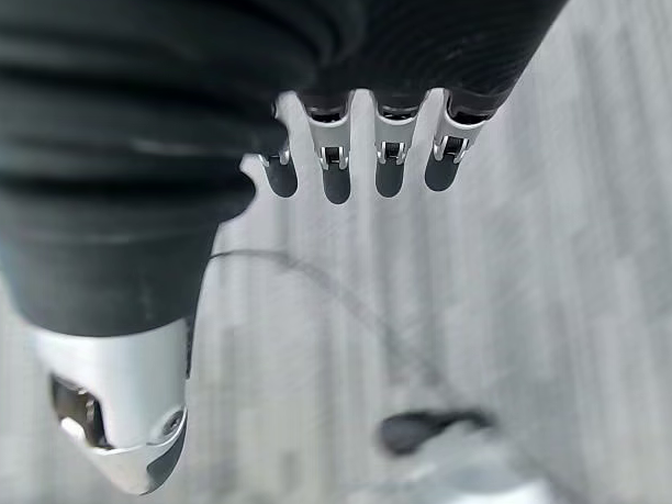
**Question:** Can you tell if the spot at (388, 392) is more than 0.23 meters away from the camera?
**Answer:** Yes.

